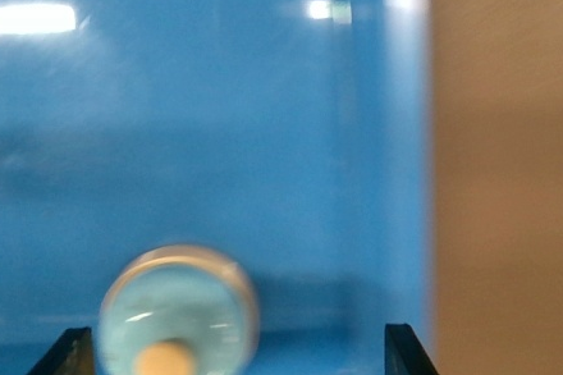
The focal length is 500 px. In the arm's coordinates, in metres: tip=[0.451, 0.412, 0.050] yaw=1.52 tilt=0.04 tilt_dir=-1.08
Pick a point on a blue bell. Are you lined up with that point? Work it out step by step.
Blue bell: pixel (178, 329)
Spot straight below the gripper: (249, 279)
Error right in the image ≈ -0.025 m
Error up in the image ≈ -0.007 m
Image right, in the arm's axes = (cos(yaw), sin(yaw)) = (cos(1.52), sin(1.52)) = (0.051, 0.999)
Image up, in the arm's axes = (-sin(yaw), cos(yaw)) = (-0.999, 0.051)
Move = error right × image right + error up × image up = -0.025 × (0.051, 0.999) + (-0.007) × (-0.999, 0.051) = (0.006, -0.025) m
Target = tip + move = (0.451, 0.412) + (0.006, -0.025) = (0.457, 0.387) m
Length of the move = √(0.006² + (-0.025)²) = 0.026 m
Lined up (within 0.02 m)? 0.026 ≥ 0.02, so no
